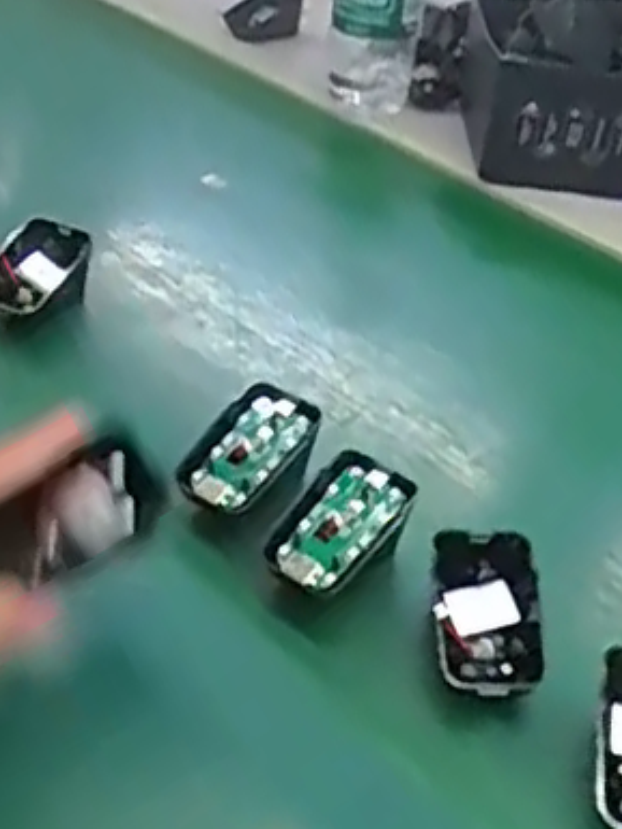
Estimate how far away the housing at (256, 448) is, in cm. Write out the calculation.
Opposite edges: (298, 396), (206, 509)
True span ~ 6.7 cm
Apparent span = sqrt((298 - 206)**2 + (509 - 396)**2) = 146 px
Focal length ~ 1210 px
Distance from the camera = focal length * true span / apparent span = 1210 * 6.7 / 146 = 55.5 cm
